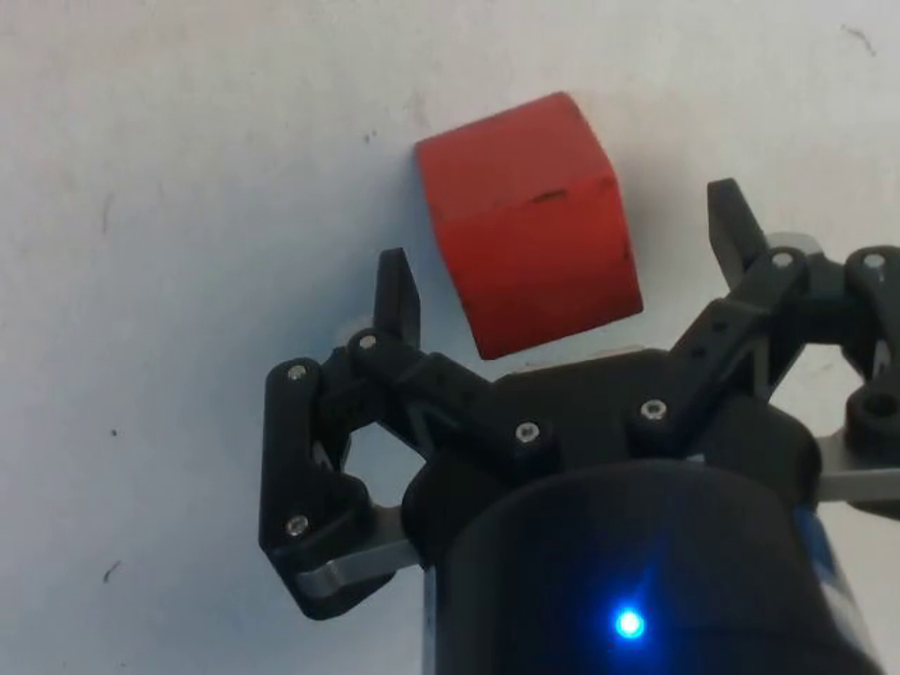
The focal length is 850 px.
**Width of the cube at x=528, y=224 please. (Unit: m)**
0.048 meters or so.

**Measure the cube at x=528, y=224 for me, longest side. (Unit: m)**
About 0.067 meters.

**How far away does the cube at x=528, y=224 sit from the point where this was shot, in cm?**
The depth is 21.7 centimeters.

